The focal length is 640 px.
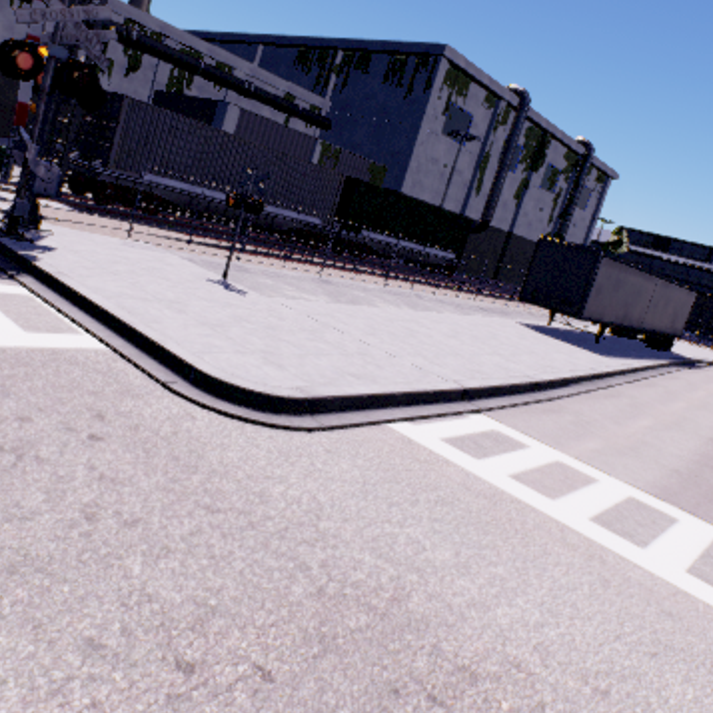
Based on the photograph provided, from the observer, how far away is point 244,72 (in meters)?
43.5

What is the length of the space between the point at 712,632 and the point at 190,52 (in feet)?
141

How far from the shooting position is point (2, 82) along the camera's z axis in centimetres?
3235

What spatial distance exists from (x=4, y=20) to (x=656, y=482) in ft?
122

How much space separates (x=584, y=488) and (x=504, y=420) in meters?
2.39

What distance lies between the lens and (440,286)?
32.6 m

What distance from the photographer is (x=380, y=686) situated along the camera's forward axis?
418 centimetres

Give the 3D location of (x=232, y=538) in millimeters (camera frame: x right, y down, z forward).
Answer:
(-993, 1391, 5131)

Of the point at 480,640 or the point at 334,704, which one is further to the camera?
the point at 480,640

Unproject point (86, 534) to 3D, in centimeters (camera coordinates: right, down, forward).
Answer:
(-192, 123, 452)

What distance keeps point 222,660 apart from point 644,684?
10.5 ft

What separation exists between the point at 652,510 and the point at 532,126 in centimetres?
5645

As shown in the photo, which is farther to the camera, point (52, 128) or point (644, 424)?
point (644, 424)

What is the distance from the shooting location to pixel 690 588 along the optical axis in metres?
7.23

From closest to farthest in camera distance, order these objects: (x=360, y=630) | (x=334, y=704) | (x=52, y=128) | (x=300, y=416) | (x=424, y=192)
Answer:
1. (x=334, y=704)
2. (x=360, y=630)
3. (x=300, y=416)
4. (x=52, y=128)
5. (x=424, y=192)

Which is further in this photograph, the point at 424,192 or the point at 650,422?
the point at 424,192

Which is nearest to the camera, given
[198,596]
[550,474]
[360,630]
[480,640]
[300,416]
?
[198,596]

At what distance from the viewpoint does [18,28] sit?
104 feet

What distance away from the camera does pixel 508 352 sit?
704 inches

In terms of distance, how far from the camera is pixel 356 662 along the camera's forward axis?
4.30 metres

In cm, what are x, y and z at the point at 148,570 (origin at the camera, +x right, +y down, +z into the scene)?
(-142, 142, 440)

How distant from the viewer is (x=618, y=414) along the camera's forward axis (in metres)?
15.5

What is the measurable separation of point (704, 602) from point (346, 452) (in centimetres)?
380
